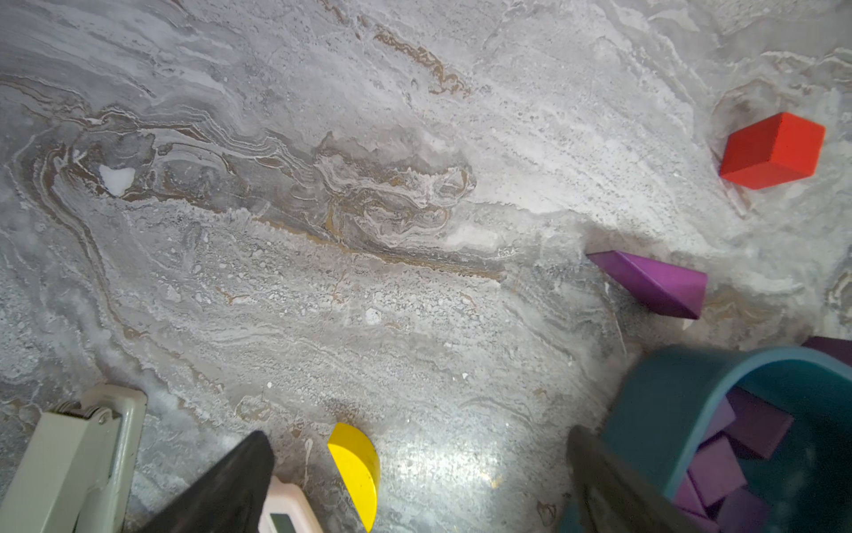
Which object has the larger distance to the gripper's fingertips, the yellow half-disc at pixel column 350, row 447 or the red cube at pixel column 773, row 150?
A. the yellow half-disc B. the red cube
B
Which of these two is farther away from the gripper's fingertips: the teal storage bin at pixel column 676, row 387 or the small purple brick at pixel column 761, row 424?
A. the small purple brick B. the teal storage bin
A
